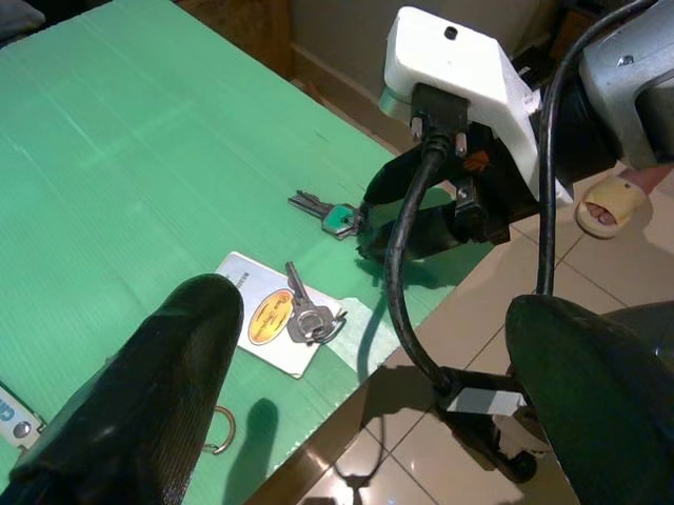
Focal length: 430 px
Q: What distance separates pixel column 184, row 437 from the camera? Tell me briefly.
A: About 7.2 centimetres from the camera.
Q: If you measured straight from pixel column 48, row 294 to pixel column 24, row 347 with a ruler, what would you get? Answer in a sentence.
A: I get 3.4 centimetres.
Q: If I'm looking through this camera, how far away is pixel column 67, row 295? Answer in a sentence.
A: It's roughly 26.2 centimetres from the lens.
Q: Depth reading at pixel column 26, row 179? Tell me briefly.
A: Maybe 31.2 centimetres.
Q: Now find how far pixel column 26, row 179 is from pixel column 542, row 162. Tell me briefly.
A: About 34.1 centimetres apart.
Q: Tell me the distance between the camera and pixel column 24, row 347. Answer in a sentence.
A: Its depth is about 24.5 centimetres.
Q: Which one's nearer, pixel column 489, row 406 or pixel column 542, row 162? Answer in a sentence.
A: It's pixel column 489, row 406.
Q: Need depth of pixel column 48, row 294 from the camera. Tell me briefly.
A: 26.3 centimetres or so.
